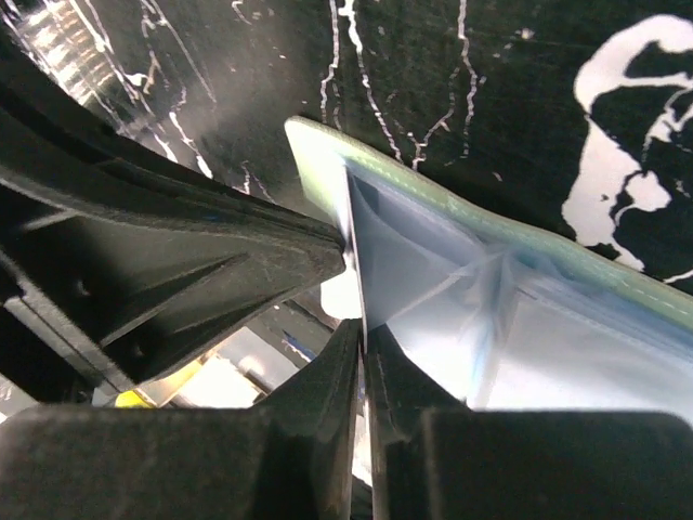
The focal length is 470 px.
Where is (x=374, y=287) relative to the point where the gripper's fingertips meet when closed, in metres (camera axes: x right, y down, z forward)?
(0.004, -0.012, 0.005)

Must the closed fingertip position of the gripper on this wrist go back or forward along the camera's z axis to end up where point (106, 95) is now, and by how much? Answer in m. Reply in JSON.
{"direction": "forward", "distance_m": 0.100}

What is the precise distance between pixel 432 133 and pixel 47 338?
0.115 m

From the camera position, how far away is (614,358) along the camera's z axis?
109 mm

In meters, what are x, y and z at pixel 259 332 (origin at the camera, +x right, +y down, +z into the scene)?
(-0.079, 0.065, 0.429)

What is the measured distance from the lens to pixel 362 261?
0.150 metres

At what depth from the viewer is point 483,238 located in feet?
0.381

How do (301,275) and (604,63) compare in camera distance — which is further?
(301,275)

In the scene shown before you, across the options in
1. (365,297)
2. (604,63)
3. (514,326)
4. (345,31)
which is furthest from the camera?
(365,297)

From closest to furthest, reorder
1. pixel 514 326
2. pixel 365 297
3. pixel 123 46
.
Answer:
pixel 514 326
pixel 365 297
pixel 123 46

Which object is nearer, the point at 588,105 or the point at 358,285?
the point at 588,105

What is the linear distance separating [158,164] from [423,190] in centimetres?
8.1

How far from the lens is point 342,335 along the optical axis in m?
0.123

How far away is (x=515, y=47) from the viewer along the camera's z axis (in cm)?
8.1

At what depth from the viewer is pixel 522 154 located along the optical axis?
0.096 meters

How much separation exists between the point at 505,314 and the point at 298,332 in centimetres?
23.9

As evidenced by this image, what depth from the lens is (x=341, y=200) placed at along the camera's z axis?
0.486 ft

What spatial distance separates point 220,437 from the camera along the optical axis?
33mm

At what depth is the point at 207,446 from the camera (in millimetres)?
32

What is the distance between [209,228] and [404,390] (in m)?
0.077

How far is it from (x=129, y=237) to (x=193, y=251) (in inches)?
0.70

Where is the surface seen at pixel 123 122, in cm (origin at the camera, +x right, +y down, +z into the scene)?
(-12.2, -7.5, 26.2)

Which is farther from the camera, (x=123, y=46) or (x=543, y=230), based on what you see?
(x=123, y=46)

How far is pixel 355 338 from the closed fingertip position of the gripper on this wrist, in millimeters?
28

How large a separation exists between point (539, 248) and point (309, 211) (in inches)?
3.87

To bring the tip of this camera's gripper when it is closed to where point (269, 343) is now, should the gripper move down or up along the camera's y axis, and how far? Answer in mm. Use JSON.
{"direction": "down", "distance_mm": 57}

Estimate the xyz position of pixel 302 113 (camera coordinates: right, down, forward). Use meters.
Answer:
(-0.013, -0.043, 0.140)
